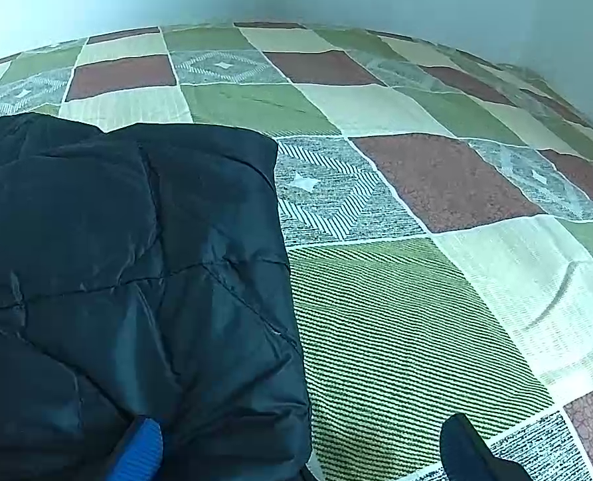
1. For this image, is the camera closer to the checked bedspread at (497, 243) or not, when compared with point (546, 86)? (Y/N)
Y
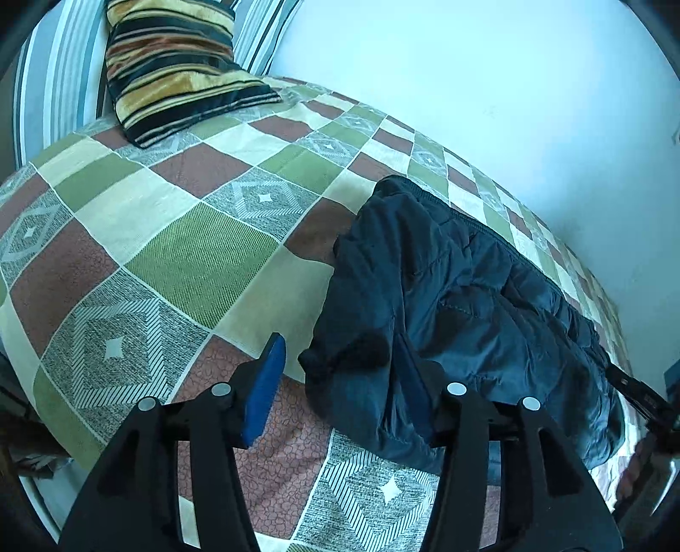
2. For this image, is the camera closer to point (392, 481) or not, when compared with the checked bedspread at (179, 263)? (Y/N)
Y
